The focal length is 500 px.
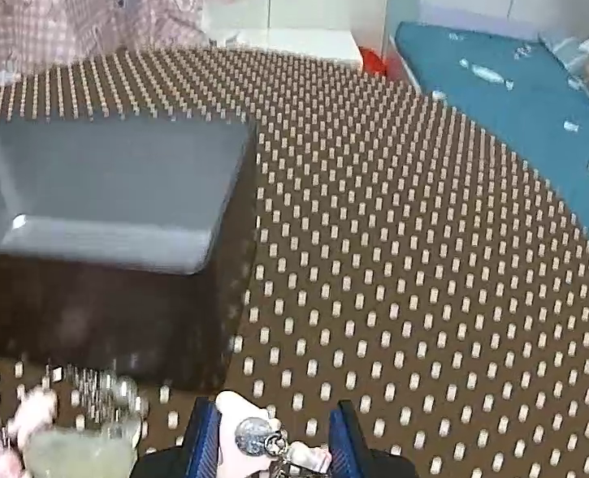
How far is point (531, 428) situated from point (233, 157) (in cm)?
17.4

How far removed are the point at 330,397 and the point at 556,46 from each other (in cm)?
168.4

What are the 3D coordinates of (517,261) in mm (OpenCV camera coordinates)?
(121, 10, 254)

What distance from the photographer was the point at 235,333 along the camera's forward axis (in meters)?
0.208

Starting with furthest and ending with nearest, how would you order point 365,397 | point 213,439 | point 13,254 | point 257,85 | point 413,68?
point 413,68 → point 257,85 → point 365,397 → point 13,254 → point 213,439

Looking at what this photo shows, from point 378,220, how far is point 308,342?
0.095m

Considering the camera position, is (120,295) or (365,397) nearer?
(120,295)

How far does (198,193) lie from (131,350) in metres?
0.092

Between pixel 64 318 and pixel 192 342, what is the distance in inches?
1.90

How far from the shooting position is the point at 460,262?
0.251 metres

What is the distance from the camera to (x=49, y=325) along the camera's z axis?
170 millimetres

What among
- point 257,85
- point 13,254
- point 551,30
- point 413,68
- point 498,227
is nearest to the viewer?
point 13,254

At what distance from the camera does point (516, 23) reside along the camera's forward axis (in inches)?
58.31

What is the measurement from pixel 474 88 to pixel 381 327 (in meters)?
1.105

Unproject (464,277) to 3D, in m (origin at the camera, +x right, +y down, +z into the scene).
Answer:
(0.086, 0.018, 0.244)

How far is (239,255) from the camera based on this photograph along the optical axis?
20.2 centimetres

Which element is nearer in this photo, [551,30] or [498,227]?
[498,227]

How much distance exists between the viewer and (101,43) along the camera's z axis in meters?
1.080

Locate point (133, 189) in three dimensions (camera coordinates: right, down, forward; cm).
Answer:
(-8.0, -2.6, 24.2)

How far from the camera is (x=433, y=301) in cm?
23.1

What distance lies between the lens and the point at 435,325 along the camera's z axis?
21.9 centimetres

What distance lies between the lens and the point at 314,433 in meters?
0.176

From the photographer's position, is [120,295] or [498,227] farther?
[498,227]
